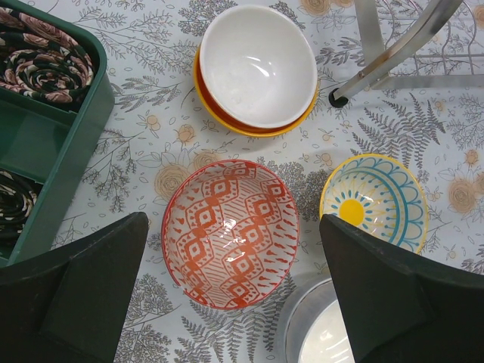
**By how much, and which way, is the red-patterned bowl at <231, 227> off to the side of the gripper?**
4 millimetres left.

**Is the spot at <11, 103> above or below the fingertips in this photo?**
Above.

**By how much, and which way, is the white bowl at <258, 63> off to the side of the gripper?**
24 millimetres right.

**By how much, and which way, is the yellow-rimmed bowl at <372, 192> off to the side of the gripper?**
157 millimetres right.

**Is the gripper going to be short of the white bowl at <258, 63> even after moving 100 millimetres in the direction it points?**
Yes.

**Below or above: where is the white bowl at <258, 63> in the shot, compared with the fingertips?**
Above.

